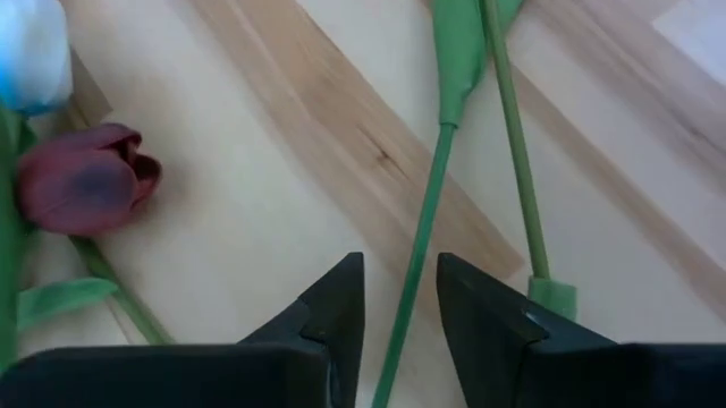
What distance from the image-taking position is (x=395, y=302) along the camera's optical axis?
125 mm

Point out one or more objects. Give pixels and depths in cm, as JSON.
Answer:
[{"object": "thin green tulip stem", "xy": [411, 272], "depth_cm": 12.3}]

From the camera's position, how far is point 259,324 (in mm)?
131

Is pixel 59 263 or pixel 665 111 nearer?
pixel 665 111

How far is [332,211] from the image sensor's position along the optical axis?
133 mm

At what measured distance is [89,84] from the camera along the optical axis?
159 millimetres

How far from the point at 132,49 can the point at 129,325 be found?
0.381 ft

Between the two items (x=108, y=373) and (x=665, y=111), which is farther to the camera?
(x=665, y=111)

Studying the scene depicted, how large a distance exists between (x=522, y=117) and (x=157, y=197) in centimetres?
14.1

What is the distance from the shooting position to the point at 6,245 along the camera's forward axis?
0.378ft

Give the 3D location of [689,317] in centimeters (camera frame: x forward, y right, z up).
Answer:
(11.0, 9.8, -3.3)

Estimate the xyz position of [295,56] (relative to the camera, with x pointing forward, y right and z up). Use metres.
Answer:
(0.145, -0.028, 0.060)

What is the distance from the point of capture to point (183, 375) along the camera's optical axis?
1.41 inches

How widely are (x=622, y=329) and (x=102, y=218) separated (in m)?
0.171

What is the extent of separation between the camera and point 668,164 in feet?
0.385

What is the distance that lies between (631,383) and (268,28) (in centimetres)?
15.9

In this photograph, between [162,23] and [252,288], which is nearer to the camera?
[252,288]

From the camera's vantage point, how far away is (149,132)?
15.0 centimetres
